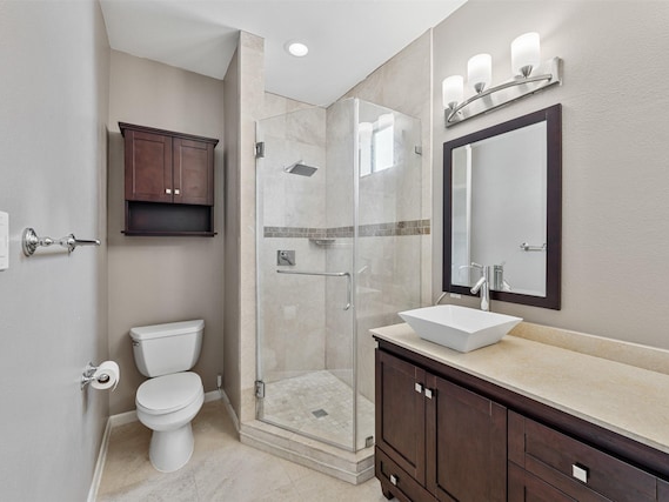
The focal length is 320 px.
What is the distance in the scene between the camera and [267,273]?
234cm

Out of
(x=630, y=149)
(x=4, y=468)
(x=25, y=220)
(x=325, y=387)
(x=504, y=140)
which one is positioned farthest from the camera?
(x=325, y=387)

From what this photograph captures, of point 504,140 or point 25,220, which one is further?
point 504,140

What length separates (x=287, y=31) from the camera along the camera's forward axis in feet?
6.84

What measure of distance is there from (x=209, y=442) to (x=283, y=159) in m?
2.05

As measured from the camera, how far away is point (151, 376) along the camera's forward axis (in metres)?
2.19

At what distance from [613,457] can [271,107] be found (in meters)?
3.09

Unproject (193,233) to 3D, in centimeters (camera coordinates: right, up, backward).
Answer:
(-107, 13, -239)

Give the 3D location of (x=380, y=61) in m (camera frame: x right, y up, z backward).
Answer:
(0.35, 1.44, -2.41)

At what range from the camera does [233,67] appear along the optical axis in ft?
7.64

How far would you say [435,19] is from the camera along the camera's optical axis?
6.41 ft

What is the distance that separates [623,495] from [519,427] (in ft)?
0.88

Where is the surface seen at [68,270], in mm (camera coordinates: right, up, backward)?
(-1045, -79, -1248)

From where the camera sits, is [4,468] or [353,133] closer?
[4,468]

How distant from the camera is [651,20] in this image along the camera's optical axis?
1.16 m

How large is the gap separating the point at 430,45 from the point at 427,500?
8.22ft

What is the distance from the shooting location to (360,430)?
1920 mm

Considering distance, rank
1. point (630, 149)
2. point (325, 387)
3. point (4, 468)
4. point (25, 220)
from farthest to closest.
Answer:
point (325, 387) > point (630, 149) > point (25, 220) > point (4, 468)

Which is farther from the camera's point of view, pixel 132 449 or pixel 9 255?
pixel 132 449

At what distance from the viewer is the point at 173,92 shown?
8.12 feet

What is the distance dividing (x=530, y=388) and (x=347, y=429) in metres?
1.33

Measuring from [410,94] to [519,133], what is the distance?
884 millimetres

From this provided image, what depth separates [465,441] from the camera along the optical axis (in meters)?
1.20
